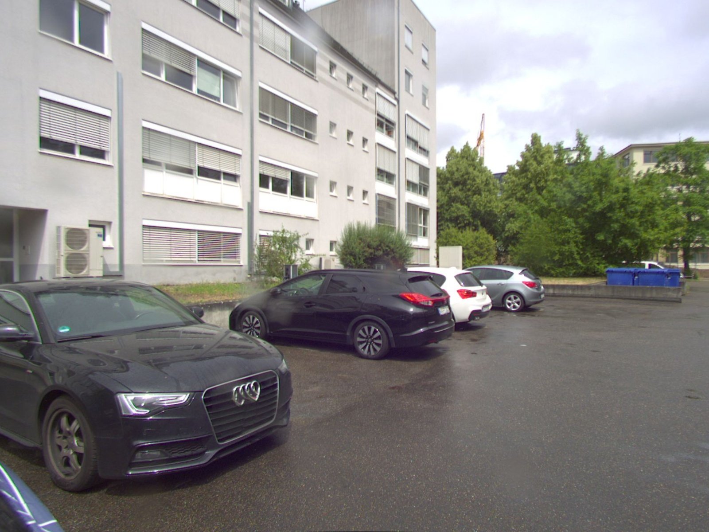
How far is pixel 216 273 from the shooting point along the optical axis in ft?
54.5

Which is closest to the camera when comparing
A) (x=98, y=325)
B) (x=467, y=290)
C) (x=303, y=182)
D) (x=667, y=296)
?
(x=98, y=325)

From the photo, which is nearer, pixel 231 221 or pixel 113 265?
pixel 113 265

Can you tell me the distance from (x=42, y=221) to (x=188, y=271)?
4.64m

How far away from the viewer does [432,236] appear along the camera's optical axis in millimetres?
35402

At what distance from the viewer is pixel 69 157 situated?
1242cm

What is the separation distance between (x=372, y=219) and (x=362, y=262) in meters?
9.49

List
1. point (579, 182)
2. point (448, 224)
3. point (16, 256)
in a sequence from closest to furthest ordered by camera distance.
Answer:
point (16, 256)
point (579, 182)
point (448, 224)

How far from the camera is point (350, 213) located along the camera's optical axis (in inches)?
974

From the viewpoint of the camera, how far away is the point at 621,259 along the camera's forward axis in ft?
85.3

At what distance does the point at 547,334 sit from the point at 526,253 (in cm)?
1801

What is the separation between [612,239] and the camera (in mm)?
24879

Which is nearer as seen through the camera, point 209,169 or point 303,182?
point 209,169

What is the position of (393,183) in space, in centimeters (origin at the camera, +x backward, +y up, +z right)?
(-2974, 541, 261)

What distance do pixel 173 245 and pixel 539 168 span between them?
36275mm

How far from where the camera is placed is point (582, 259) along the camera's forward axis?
25971 mm

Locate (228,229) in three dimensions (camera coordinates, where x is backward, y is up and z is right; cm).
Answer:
(-1714, 136, -485)

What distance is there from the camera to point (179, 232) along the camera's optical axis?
15.4 metres

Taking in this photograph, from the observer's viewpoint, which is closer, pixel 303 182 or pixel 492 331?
pixel 492 331

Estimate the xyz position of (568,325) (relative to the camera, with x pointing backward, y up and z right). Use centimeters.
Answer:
(-1148, -151, 560)

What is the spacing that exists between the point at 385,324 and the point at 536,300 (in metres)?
8.72

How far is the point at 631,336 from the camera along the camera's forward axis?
949 centimetres

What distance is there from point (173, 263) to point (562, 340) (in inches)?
484
